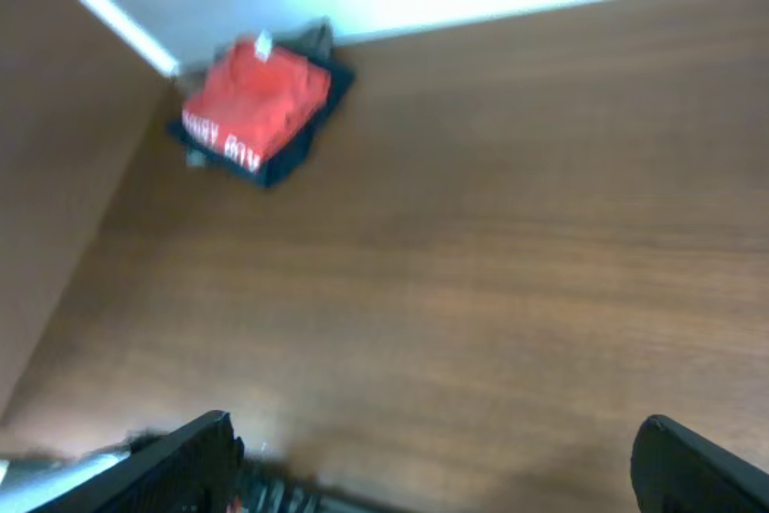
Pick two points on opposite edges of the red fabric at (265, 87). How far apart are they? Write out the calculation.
Physical span ≈ 20.7 cm
Endpoints: (211, 147), (296, 55)
Span in pixels = sqrt((296 - 211)^2 + (147 - 55)^2) = 125 px
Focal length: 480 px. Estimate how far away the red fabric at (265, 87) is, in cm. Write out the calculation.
Distance from the camera = focal length * physical span / span in pixels = 480 * 20.7 / 125 = 79.5 cm
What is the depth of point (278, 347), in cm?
66.5
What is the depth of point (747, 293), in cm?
47.3
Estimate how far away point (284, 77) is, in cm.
78.3
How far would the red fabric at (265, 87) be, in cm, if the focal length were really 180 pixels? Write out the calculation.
Distance from the camera = focal length * physical span / span in pixels = 180 * 20.7 / 125 = 29.8 cm
